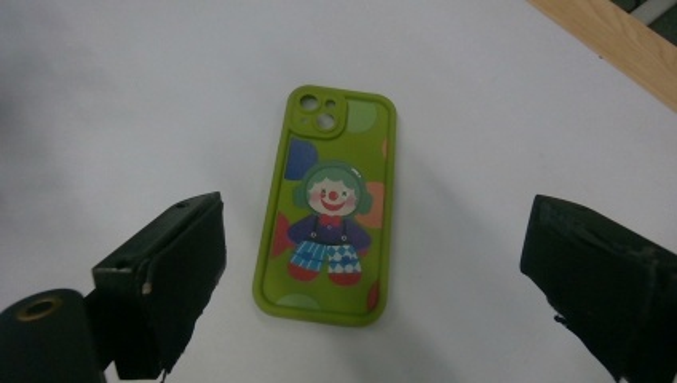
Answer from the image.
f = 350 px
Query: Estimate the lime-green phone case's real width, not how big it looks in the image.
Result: The lime-green phone case: about 2.9 inches.
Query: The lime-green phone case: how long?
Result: 5.8 inches.
